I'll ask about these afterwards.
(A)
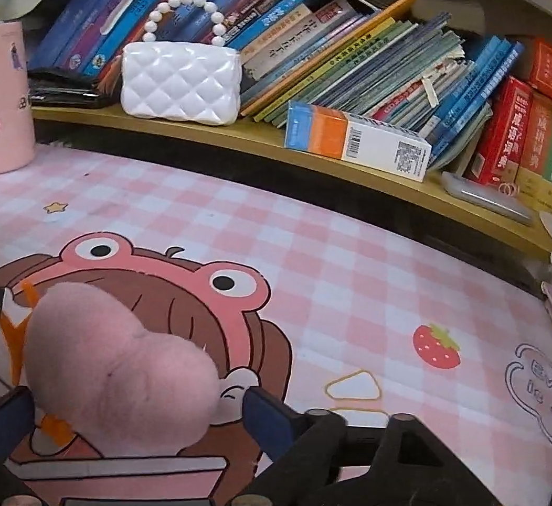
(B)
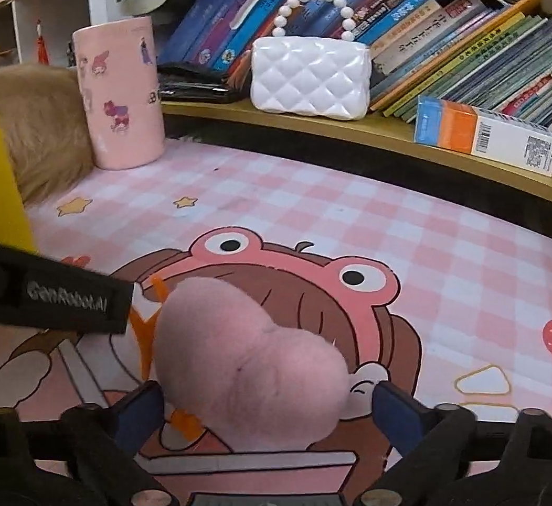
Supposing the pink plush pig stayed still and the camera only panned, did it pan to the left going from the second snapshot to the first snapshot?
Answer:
no
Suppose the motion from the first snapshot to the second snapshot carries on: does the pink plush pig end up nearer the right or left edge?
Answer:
right
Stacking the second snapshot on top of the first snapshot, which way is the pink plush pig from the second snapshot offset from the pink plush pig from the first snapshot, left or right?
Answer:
right
